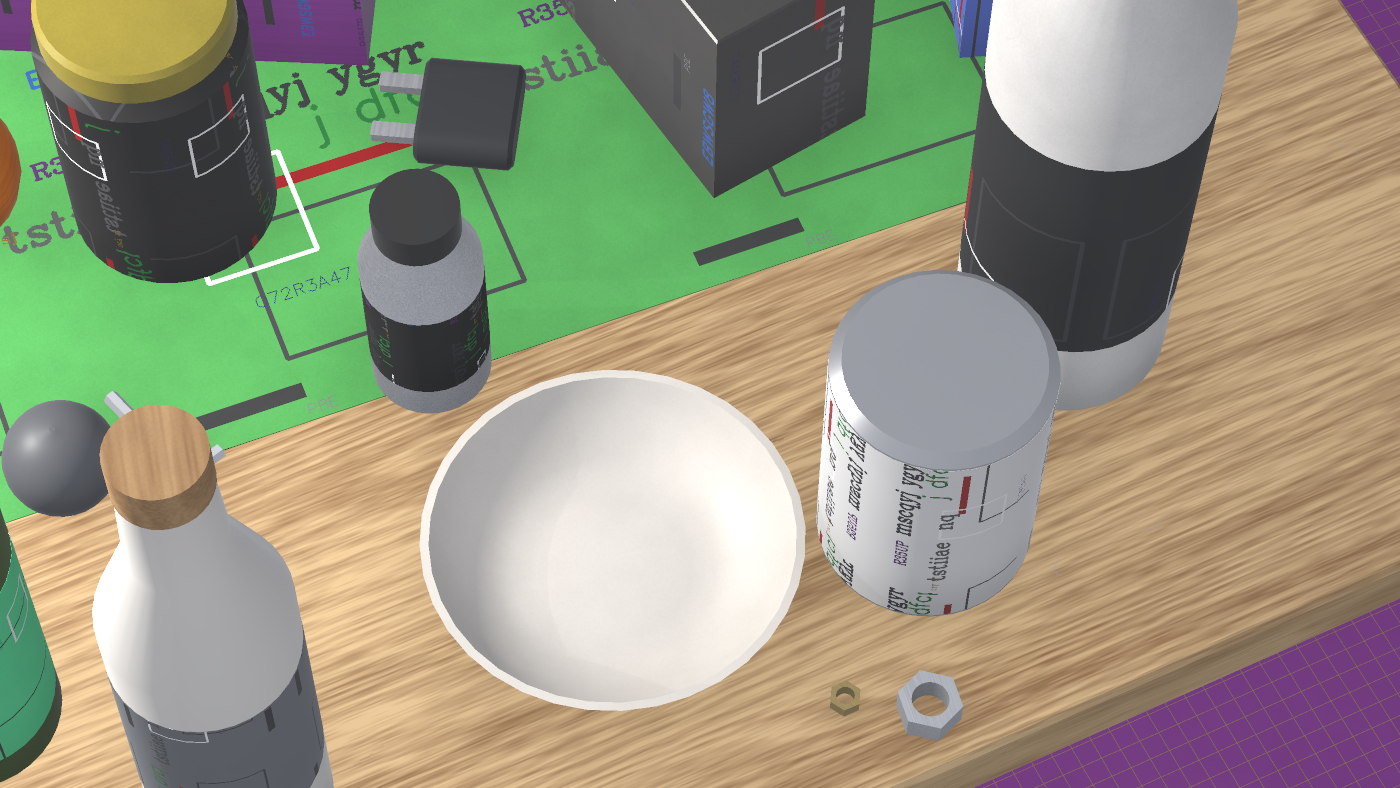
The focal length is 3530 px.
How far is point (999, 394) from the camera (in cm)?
111.4
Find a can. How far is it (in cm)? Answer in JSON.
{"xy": [935, 440], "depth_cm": 110.6}
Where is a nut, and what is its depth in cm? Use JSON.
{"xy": [931, 688], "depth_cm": 117.8}
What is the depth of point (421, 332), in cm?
118.8
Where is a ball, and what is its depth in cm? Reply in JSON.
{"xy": [56, 458], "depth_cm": 118.3}
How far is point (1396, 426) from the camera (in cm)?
123.7
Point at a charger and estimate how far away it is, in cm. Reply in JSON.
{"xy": [459, 113], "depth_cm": 128.1}
